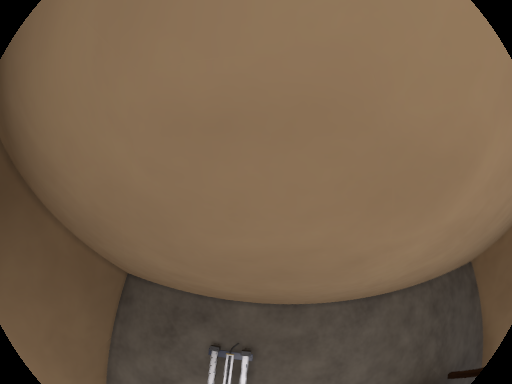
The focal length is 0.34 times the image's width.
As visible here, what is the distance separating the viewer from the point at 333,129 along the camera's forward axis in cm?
14.2

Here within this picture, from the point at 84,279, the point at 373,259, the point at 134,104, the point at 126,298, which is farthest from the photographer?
the point at 126,298

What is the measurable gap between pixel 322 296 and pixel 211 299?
0.851 m

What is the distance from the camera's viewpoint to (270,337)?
0.968 metres

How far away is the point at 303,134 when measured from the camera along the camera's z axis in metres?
0.150

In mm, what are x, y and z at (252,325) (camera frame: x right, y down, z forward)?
(-26, 1003, 1037)

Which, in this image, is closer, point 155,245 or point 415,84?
point 415,84

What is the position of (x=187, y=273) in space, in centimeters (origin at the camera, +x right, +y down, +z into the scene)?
(-27.6, 32.9, 61.0)

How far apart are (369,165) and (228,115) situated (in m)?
0.158

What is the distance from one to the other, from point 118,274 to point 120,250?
3.178 ft

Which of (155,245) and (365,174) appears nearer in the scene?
(365,174)

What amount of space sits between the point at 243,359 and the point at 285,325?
16.33 inches

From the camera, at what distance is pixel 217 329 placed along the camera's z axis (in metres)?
1.003

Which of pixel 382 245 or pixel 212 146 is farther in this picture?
pixel 382 245

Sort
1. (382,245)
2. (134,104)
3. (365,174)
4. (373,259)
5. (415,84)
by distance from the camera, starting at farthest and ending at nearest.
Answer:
(373,259), (382,245), (365,174), (134,104), (415,84)

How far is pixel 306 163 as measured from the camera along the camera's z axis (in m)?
0.174

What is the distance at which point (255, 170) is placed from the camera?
18.8 centimetres

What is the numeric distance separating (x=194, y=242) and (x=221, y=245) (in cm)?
6.3

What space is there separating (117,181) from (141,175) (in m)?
0.069

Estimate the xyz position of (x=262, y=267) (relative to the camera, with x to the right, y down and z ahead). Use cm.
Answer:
(1.7, 20.1, 43.3)

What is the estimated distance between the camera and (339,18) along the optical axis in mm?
69

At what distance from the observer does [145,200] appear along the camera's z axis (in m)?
0.253

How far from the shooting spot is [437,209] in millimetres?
206
